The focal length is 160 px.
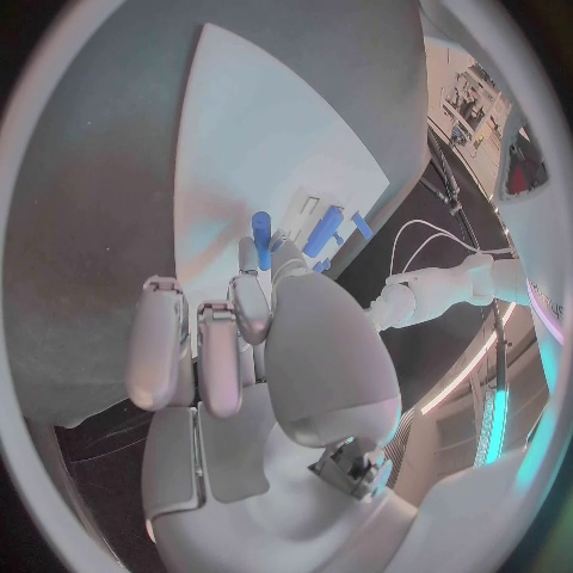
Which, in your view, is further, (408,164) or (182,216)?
(408,164)

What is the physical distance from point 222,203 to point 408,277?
447 mm

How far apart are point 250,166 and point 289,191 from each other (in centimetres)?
5.1

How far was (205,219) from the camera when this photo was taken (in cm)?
10.6

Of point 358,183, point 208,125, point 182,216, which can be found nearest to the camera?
point 208,125

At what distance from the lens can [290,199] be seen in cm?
14.8

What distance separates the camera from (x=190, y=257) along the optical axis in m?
0.121

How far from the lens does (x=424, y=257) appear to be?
56.0cm

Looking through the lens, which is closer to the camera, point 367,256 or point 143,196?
point 143,196

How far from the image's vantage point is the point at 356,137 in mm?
130

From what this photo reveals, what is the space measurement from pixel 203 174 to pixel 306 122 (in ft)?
0.254

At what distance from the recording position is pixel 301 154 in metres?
0.113

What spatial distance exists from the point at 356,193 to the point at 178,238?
244mm

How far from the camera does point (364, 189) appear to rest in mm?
226

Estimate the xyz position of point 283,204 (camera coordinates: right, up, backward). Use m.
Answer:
(0.003, 0.063, -0.147)

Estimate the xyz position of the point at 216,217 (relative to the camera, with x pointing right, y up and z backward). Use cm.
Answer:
(-4.8, 4.1, -11.2)

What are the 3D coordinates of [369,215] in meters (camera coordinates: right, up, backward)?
(0.224, 0.142, -0.355)

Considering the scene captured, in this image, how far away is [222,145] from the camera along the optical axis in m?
0.075

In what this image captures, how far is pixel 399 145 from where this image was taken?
188mm

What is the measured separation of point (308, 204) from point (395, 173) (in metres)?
0.287

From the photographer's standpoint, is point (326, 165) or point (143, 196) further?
point (326, 165)

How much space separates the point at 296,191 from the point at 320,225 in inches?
1.93

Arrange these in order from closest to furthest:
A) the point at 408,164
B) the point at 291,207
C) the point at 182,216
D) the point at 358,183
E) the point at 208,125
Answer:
1. the point at 208,125
2. the point at 182,216
3. the point at 291,207
4. the point at 358,183
5. the point at 408,164
